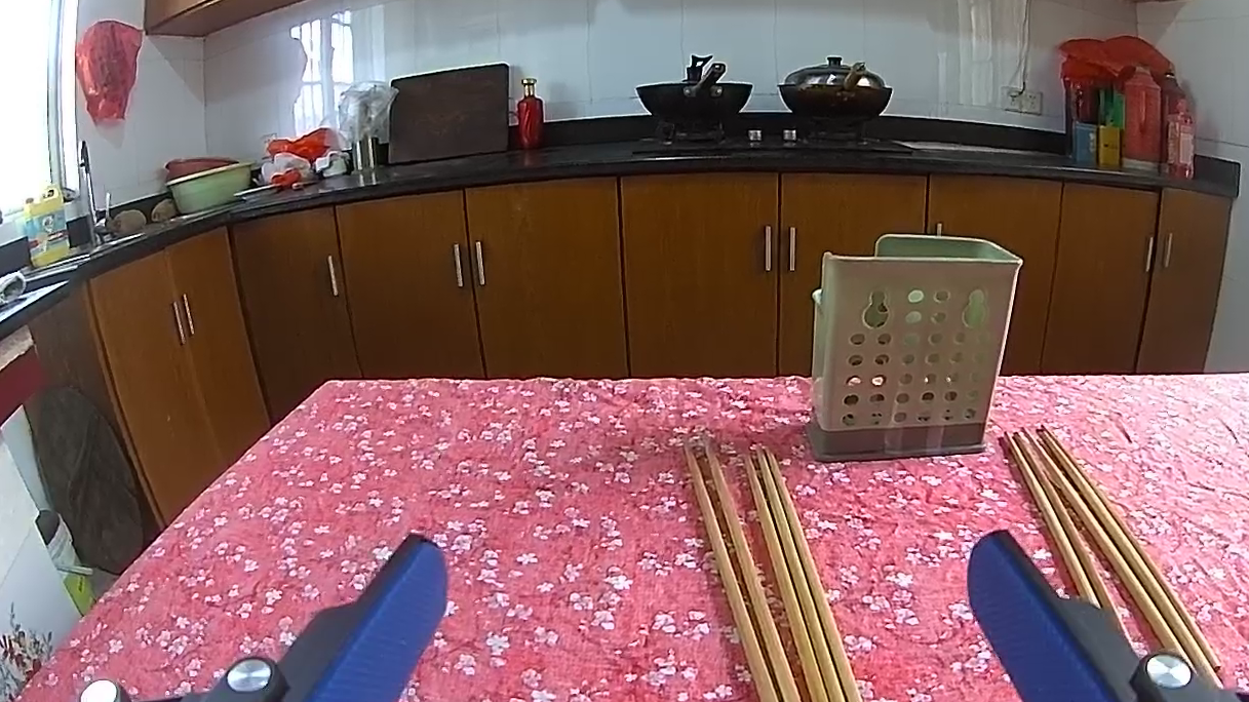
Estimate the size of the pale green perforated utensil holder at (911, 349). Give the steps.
Real span ≈ 15.9 cm
Edges: (909, 457), (921, 235)
Span in pixels = √((921 − 909)² + (457 − 235)²) = 222 px
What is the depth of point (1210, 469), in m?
0.38
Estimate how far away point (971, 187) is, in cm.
147.5
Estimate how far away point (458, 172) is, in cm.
143.5
